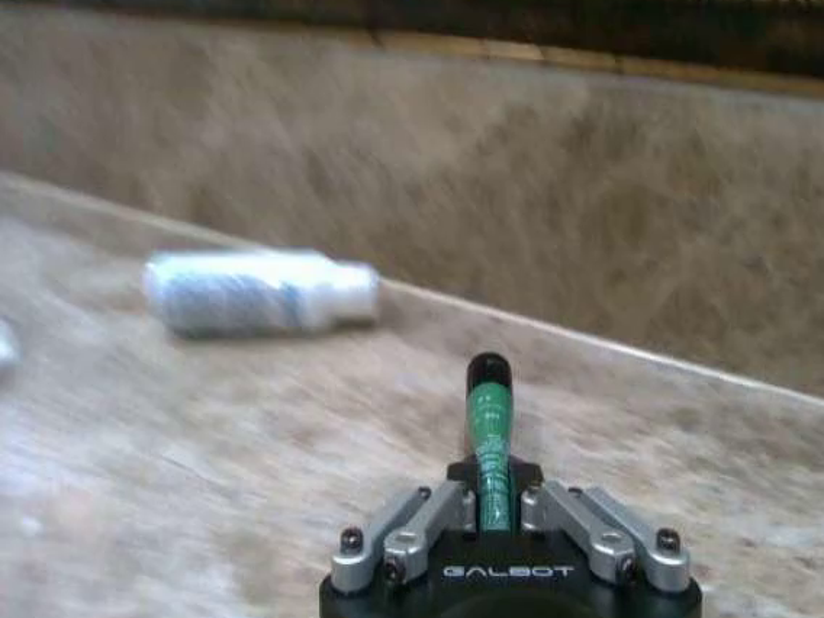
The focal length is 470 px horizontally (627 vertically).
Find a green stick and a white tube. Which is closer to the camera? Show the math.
Green stick: pixel (489, 440), depth ≈ 20.8 cm
White tube: pixel (261, 292), depth ≈ 29.2 cm
Depths: 20.8 < 29.2
Answer: green stick
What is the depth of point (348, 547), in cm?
12.5
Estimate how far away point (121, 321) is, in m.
0.321
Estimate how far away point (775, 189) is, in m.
0.241
